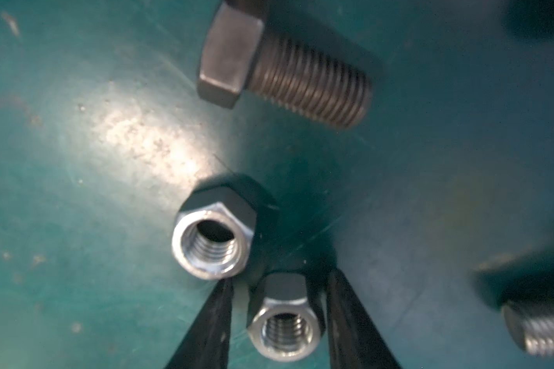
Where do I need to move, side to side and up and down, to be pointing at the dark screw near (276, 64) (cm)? 0 to the left, then 8 up
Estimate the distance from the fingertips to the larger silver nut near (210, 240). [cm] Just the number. 3
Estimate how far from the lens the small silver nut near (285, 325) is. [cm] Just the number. 9
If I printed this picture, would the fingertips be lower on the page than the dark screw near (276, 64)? yes
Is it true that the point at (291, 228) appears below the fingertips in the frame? no
